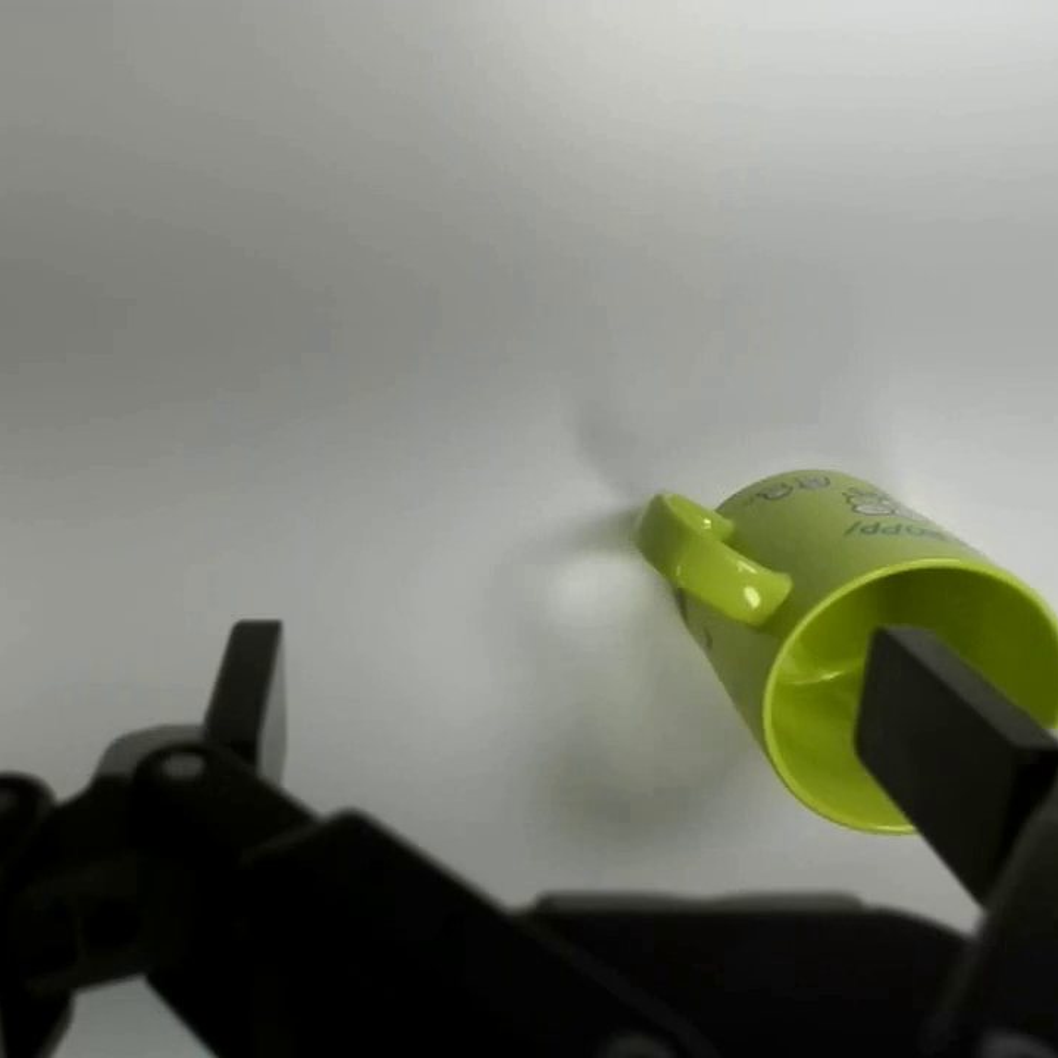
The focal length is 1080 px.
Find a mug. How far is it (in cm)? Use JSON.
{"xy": [828, 535], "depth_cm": 32.2}
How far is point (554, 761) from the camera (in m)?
0.413
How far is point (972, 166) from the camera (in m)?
0.339
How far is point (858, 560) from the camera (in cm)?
30.3
